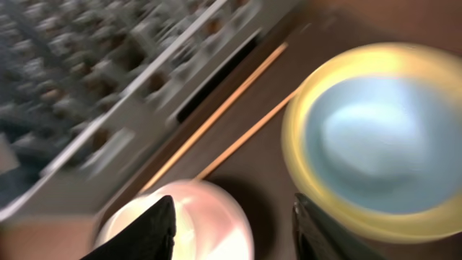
Q1. How far forward along the tool axis does the yellow plate located at (398,60) sit relative to the gripper's fingertips? (Unit: millimetres)
A1. 176 millimeters.

Q2. left/right distance from the fingertips to the yellow plate located at (398,60)
(Unit: millimetres)
A2. 174 millimeters right.

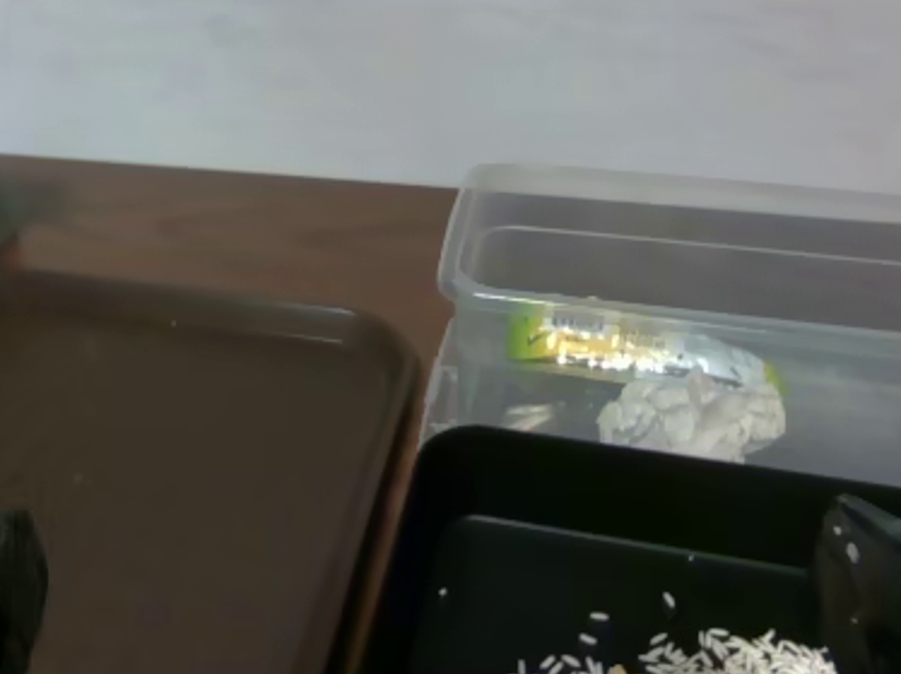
Q3. How far forward along the tool axis does the black tray located at (560,528) sit relative to the gripper's fingertips? (Unit: millimetres)
A3. 178 millimeters.

Q4. left/right distance from the fingertips to the black tray located at (560,528)
(Unit: millimetres)
A4. 60 millimeters right.

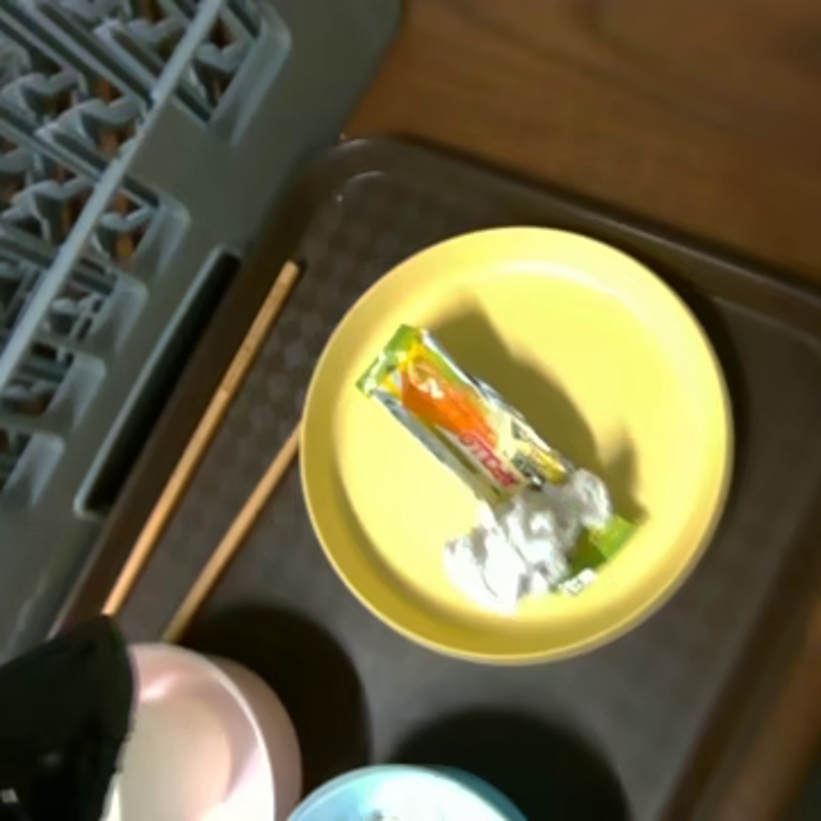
Q5. How far forward along the tool axis does the yellow plate located at (548,311) sit relative to the gripper's fingertips? (Unit: millimetres)
A5. 249 millimeters.

Q6. left/right distance from the fingertips to the yellow plate located at (548,311)
(Unit: millimetres)
A6. 35 millimeters right.

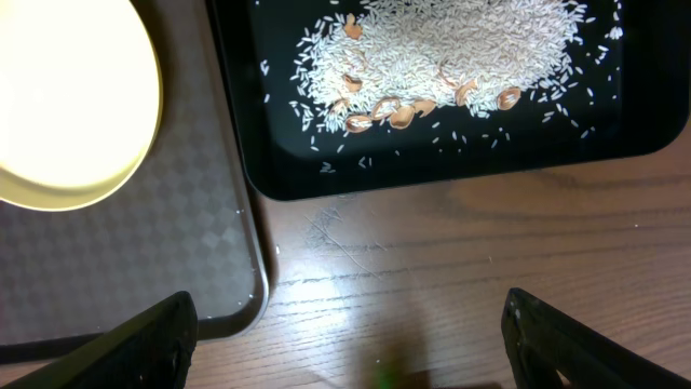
Q7. How far forward along the tool axis does the black tray located at (639,120) sit relative to the gripper's fingertips? (Unit: millimetres)
A7. 171 millimeters.

Q8. left/right distance from the fingertips to the yellow plate located at (80,75)
(Unit: millimetres)
A8. 198 millimeters left.

